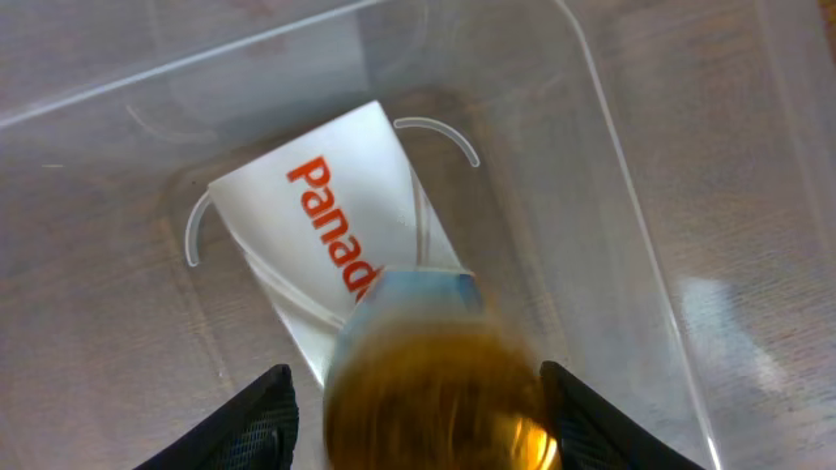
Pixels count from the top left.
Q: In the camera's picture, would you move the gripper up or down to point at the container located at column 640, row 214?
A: In my own camera frame, to point at the container located at column 640, row 214 I have to go up.
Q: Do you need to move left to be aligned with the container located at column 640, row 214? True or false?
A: false
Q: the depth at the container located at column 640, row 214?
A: Along the camera's viewing axis, the container located at column 640, row 214 is 5.9 in out.
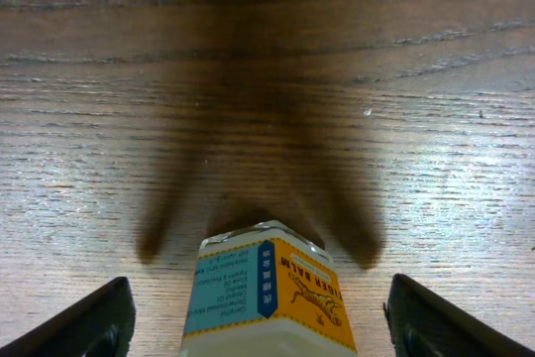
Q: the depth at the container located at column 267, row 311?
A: Along the camera's viewing axis, the container is 2.6 in out.
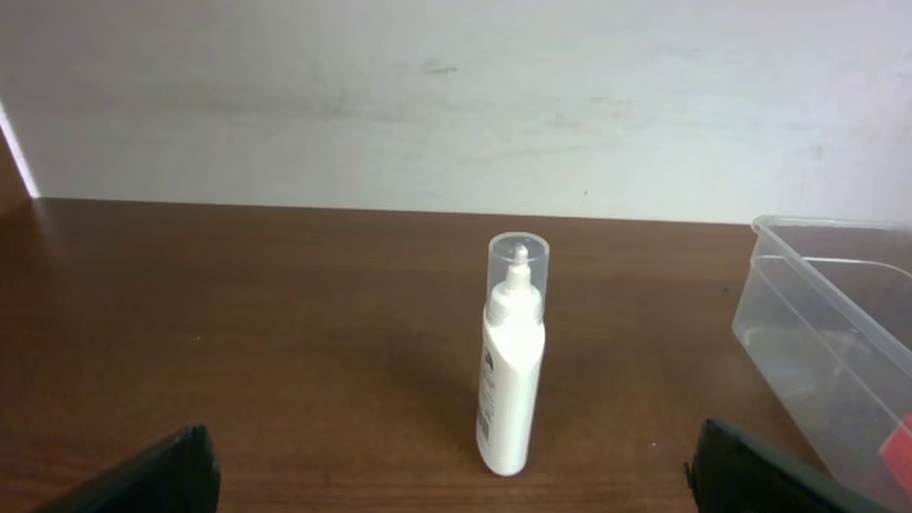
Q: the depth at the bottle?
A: Along the camera's viewing axis, the bottle is 9.6 in out.
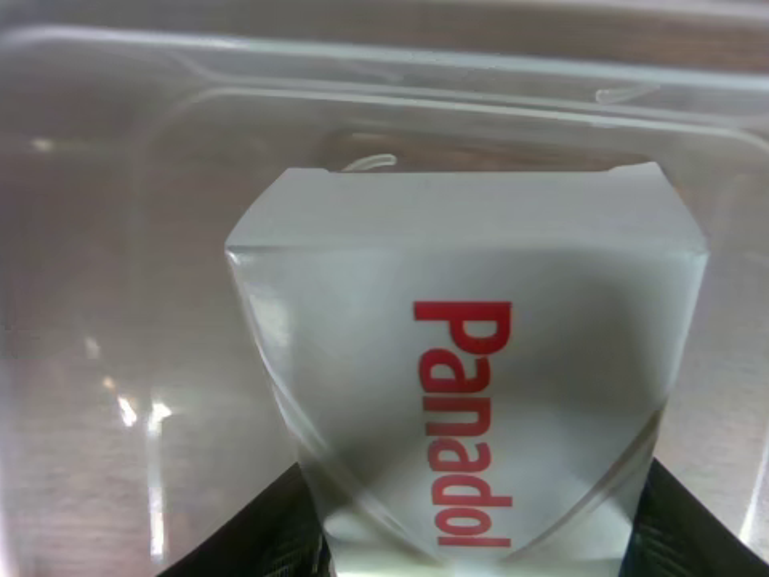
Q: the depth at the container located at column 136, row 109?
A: Along the camera's viewing axis, the container located at column 136, row 109 is 6.6 in out.
